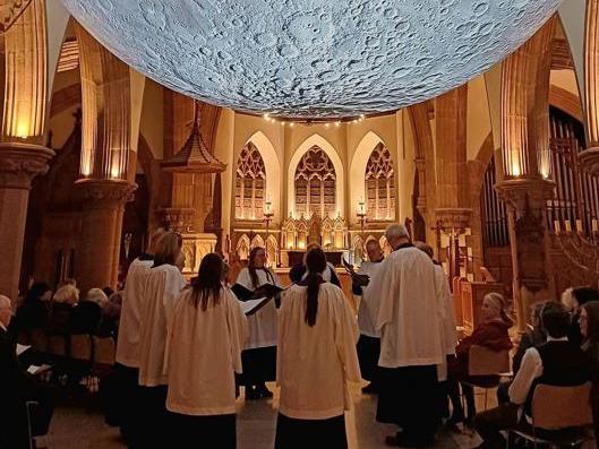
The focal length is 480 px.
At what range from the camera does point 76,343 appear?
4795 millimetres

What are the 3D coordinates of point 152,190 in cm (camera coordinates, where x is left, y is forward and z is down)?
(358, 1200, -83)

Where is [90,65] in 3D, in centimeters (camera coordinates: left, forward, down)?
(352, 833, -269)

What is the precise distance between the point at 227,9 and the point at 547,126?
8412 mm

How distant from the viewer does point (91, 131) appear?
331 inches

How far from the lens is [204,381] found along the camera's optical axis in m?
2.96

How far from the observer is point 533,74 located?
7.68 m

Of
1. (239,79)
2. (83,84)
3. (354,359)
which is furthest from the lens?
(83,84)

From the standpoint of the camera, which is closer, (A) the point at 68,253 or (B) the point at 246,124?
(A) the point at 68,253

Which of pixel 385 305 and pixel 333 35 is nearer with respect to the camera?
pixel 333 35

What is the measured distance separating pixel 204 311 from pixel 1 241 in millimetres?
3516

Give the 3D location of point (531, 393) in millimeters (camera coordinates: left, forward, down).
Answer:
(-1321, 2669, 961)

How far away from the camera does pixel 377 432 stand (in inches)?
151

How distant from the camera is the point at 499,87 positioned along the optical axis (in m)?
8.06

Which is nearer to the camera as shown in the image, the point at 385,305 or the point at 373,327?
the point at 385,305

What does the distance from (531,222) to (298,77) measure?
24.2 feet

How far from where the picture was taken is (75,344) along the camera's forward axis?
4796 millimetres

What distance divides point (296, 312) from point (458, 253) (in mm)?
7855

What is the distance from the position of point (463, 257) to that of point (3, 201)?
851cm

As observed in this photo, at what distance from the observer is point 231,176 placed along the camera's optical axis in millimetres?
16439

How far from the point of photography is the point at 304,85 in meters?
0.77

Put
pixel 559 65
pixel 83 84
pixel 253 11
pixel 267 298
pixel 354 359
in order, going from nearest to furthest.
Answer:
pixel 253 11 → pixel 354 359 → pixel 267 298 → pixel 83 84 → pixel 559 65

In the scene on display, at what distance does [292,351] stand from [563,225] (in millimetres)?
10462
